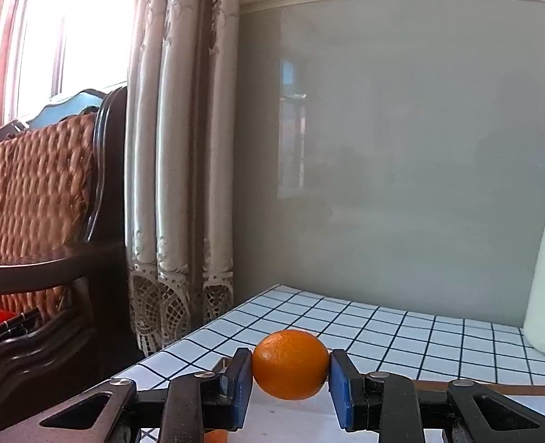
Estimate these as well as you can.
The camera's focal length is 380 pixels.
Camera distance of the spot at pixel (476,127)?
53.2 centimeters.
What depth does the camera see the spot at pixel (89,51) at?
111.2 centimeters.
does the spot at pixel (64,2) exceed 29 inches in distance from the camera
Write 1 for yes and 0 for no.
1
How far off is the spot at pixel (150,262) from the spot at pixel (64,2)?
123.5 centimeters.
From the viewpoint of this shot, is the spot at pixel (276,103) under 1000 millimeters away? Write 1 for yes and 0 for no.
1
